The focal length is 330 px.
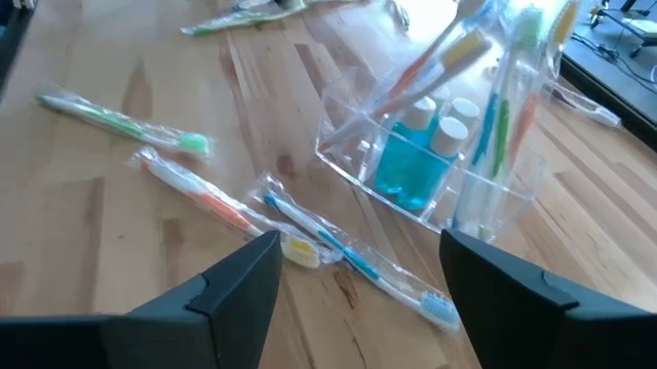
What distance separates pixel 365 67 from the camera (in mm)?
457

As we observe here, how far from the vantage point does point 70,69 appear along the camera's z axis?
362 mm

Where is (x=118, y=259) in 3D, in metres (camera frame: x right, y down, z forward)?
(-0.157, 0.055, 0.239)

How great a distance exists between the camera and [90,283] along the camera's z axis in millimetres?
226

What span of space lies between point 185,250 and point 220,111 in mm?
166

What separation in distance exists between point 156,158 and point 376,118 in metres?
0.199

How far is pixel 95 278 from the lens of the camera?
0.748 ft

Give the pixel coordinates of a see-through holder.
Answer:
(431, 154)

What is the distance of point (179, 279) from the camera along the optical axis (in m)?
0.236

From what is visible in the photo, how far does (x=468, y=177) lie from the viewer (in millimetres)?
244

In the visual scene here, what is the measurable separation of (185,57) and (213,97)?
0.283 feet

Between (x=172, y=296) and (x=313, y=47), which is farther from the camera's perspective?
(x=313, y=47)

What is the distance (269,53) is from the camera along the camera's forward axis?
1.443 ft

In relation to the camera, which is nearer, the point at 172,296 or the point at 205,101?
the point at 172,296

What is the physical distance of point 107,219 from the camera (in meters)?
0.258

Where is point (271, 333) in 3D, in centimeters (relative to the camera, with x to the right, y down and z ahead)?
(-4.2, 10.0, 22.1)

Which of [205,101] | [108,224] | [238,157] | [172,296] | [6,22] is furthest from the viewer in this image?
[6,22]

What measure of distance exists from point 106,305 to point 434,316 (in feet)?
0.741
